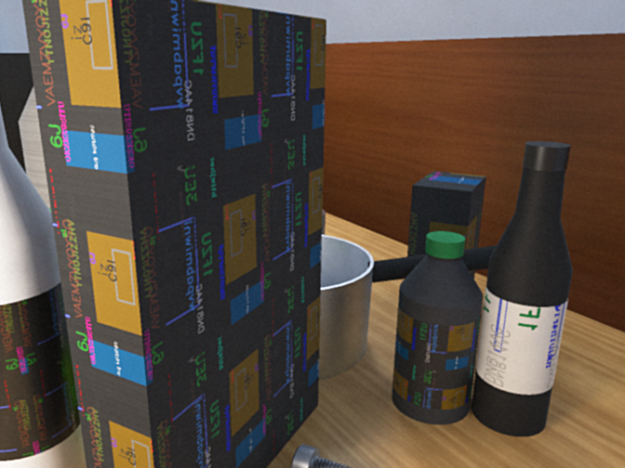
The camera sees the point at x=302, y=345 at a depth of 42.6cm.
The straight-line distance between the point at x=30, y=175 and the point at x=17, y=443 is 25.8cm.
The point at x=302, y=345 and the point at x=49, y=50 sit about 27.8cm from each other.
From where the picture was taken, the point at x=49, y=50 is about 23.2cm away.
